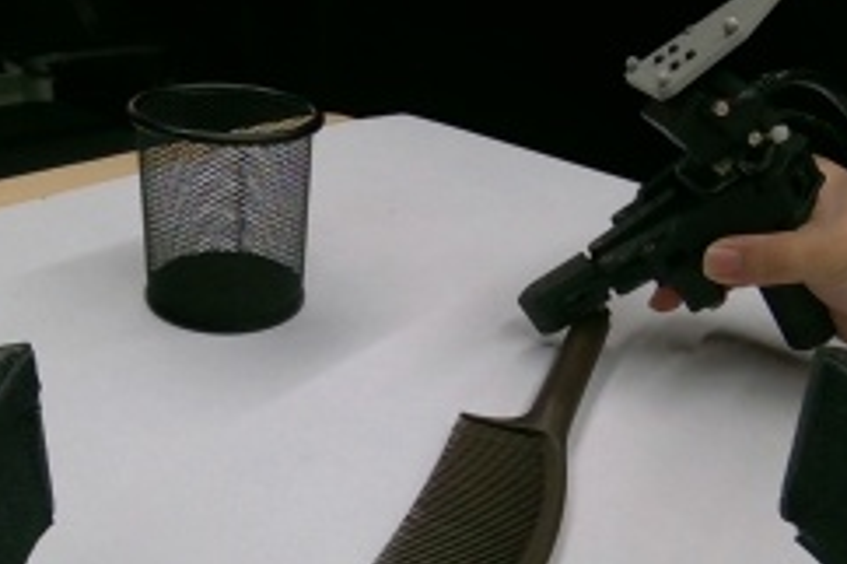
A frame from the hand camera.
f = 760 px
[request] Would swinging the camera left bring the cup closer to the middle of the image?
[reply] Yes.
[request] If this photo were rotated 180 degrees, which side of the dark comb would the cup be on: right or left?
[reply] Right.
[request] Suppose the gripper picks items starting from the bottom of the frame and working up. Which of the dark comb or the cup does it pick second?
[reply] The cup.
